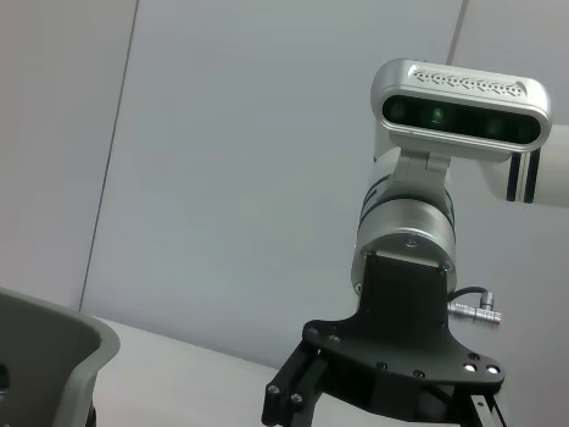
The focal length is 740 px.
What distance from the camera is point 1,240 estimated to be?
727mm

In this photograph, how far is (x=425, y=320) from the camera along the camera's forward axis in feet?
1.233

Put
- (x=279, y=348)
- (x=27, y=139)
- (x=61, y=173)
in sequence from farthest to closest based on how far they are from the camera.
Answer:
(x=279, y=348), (x=61, y=173), (x=27, y=139)

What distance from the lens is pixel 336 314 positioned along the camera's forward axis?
0.908 m

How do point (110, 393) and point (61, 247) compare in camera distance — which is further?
point (61, 247)

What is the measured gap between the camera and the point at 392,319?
0.377 meters

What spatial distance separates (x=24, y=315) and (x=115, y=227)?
55.5 centimetres

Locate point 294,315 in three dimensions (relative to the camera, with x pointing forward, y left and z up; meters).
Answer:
(0.919, -0.012, -0.126)

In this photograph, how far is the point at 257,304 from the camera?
92.6 centimetres

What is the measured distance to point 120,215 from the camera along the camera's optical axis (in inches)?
37.23

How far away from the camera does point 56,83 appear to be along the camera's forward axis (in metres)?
0.755

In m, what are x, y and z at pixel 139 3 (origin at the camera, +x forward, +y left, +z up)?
(0.896, 0.176, 0.255)

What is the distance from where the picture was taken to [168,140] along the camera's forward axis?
3.014ft

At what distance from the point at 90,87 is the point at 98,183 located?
0.467 feet

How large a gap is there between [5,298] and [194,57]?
0.547 meters

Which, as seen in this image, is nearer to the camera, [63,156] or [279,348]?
[63,156]

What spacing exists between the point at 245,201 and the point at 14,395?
0.529 metres

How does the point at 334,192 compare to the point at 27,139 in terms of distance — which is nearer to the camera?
the point at 27,139

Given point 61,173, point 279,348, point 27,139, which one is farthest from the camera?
point 279,348

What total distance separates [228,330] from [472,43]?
0.447 metres

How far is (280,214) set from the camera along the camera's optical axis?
0.908 metres

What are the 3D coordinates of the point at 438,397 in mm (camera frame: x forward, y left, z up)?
(355, -72, -86)

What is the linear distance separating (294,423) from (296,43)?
23.68 inches
